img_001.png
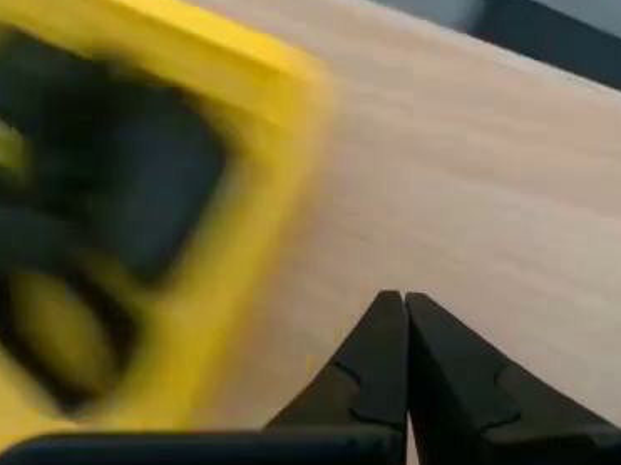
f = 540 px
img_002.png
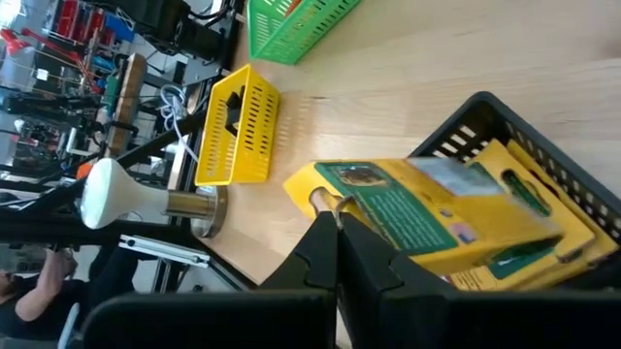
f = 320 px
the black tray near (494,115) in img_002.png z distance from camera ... 0.165 m
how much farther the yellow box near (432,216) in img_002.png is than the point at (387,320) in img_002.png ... 0.072 m
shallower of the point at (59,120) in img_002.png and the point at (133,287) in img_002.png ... the point at (59,120) in img_002.png
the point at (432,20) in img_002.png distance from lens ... 0.264 m
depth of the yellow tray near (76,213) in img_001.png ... 0.143 m
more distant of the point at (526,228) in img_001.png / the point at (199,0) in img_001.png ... the point at (199,0) in img_001.png
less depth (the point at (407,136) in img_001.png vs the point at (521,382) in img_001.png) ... the point at (521,382) in img_001.png
